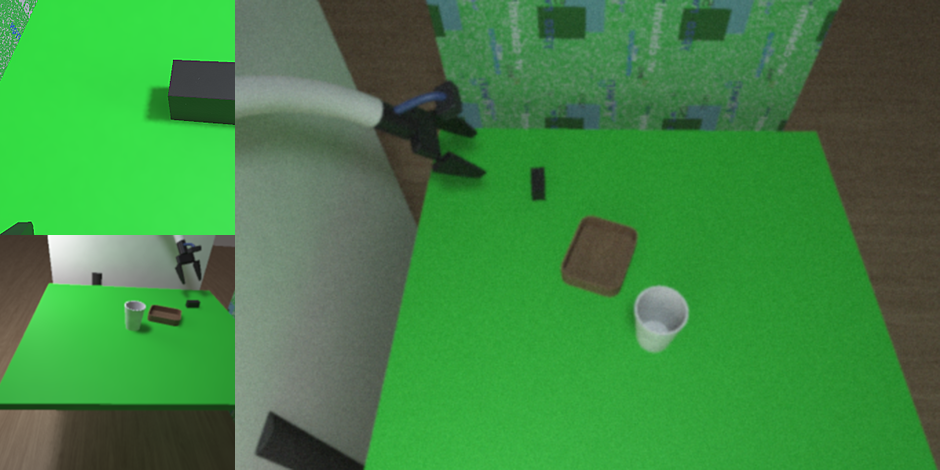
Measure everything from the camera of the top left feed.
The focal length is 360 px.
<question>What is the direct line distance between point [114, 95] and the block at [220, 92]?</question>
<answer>About 8.5cm.</answer>
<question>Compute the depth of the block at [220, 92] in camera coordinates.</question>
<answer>About 21.9cm.</answer>
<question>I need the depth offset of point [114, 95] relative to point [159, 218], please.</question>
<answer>About 4.9cm.</answer>
